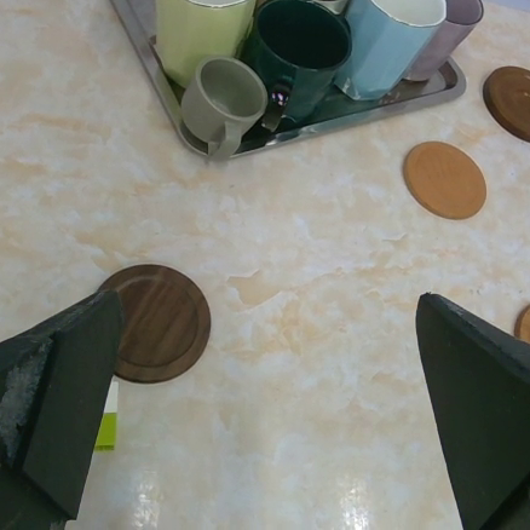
<question>How far does the hand need to go straight ahead to be even with the dark coaster at [165, 335]? No need to be exact. Spell it out.</question>
<answer>eleven centimetres</answer>
<question>Distance between end-effector fingertips and the dark teal cup at [297, 46]? No need to be exact. Spell it out.</question>
<answer>forty centimetres</answer>
<question>How far across, left or right, is the dark coaster at [165, 335] from the jaws? No need to be exact. Spell it out.</question>
<answer>left by seven centimetres</answer>
